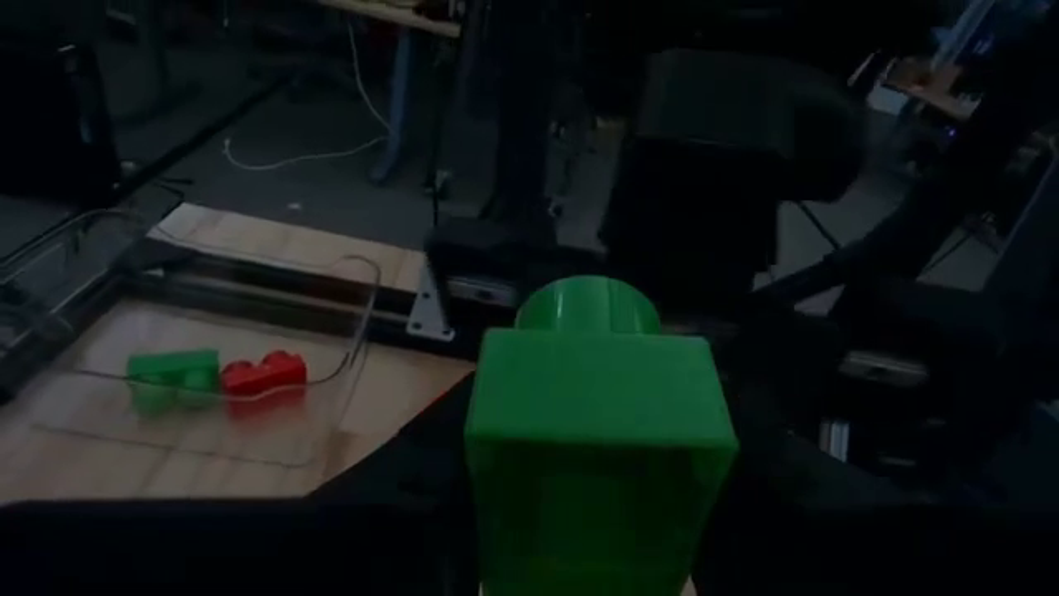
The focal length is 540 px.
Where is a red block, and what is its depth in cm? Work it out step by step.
Position in the image: (252, 381)
Edge pixels: (260, 363), (271, 410)
Span in pixels = √((271 − 260)² + (410 − 363)²) = 48 px
Actual span ≈ 4.1 cm
Distance from the camera = focal length × actual span ÷ span in pixels = 540 × 4.1 ÷ 48 = 46.1 cm
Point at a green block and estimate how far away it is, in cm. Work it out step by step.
Position in the image: (601, 437)
Edge pixels: (469, 462), (730, 462)
Span in pixels = 730 − 469 = 261 px
Actual span ≈ 3.4 cm
Distance from the camera = focal length × actual span ÷ span in pixels = 540 × 3.4 ÷ 261 = 7.0 cm
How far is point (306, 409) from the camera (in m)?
0.47
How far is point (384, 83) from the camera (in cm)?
306.6
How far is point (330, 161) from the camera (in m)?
2.68
